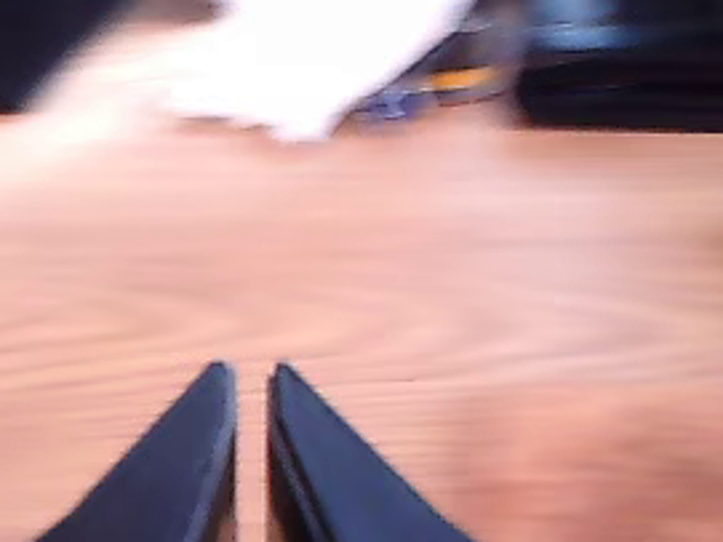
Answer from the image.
Which is the closer of the two, pixel (84, 271) or pixel (228, 529)?
=> pixel (228, 529)
Distance to pixel (236, 364) exceeds distance to pixel (273, 407) by how much (inches)? Digits only.
=> 8.7
Along the viewing direction, how far away is pixel (228, 385) (inches)? Digits only.
=> 4.8
Depth to pixel (417, 345), please. Measure in inches. Digits only.
=> 13.4
What distance is pixel (20, 17) from the camera at (inches)? Digits only.
=> 20.8
I need the actual distance from pixel (273, 407) to pixel (20, 17), not the on-screen one. Measure in inches. Digits only.
=> 17.8
